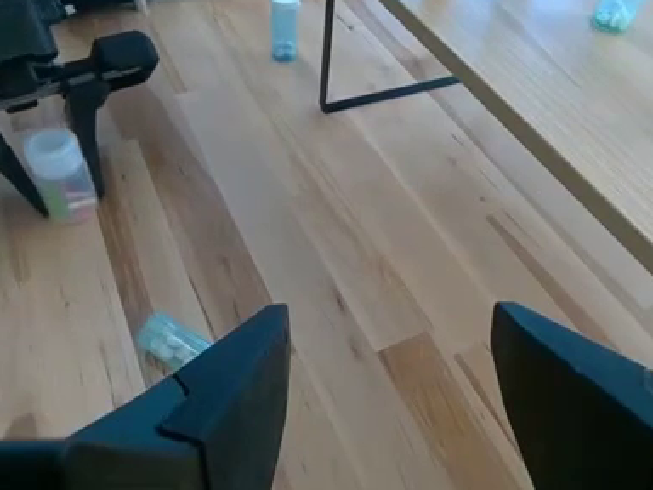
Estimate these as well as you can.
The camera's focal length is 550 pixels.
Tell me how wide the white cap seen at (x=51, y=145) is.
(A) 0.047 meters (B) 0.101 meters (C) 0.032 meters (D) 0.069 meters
(C) 0.032 meters

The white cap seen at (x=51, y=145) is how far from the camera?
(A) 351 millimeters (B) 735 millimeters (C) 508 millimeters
(A) 351 millimeters

